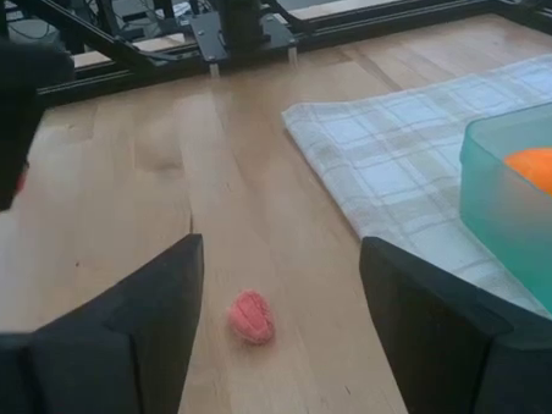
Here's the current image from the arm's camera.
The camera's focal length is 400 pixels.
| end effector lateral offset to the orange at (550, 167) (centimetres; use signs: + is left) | -17 |
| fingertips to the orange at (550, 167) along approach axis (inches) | 5 |
